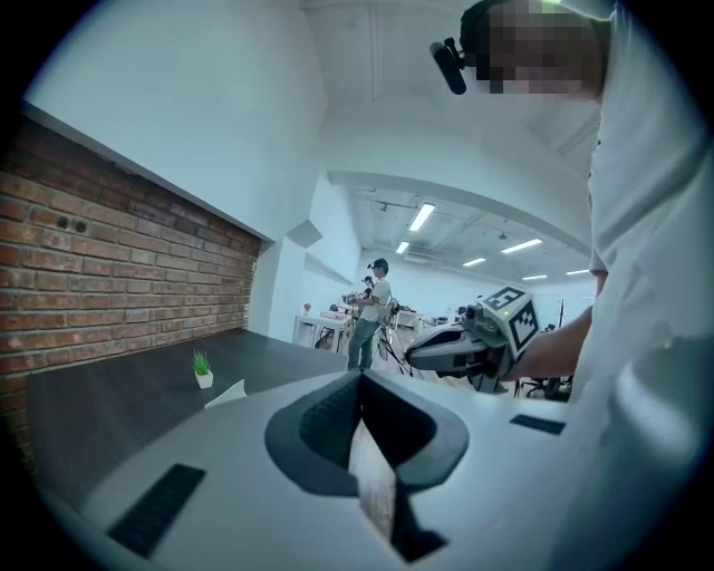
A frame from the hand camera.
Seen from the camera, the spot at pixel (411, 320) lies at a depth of 465 centimetres.
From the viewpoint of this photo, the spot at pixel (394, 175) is 121 centimetres away.
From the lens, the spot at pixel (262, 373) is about 60 centimetres away.
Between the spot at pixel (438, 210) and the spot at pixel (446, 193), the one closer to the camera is the spot at pixel (446, 193).
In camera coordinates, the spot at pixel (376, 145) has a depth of 122 centimetres.
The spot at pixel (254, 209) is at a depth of 85 centimetres.
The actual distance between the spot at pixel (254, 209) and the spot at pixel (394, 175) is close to 106 centimetres.
